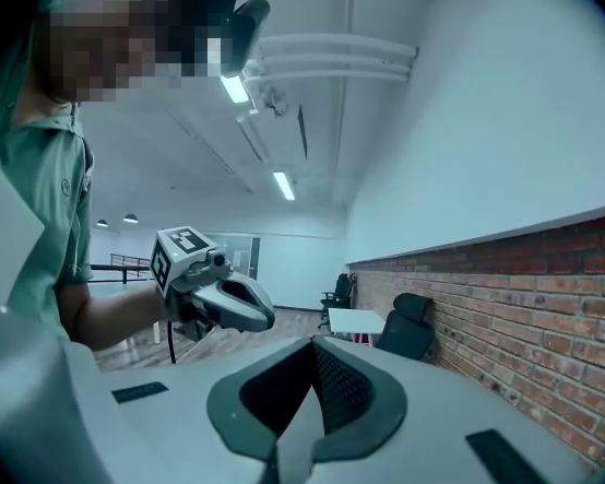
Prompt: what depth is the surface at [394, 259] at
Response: ~1.45 meters

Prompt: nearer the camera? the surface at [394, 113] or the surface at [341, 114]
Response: the surface at [394, 113]

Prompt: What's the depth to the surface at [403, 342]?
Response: ~0.79 meters

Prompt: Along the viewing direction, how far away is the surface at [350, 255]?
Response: ~3.28 meters

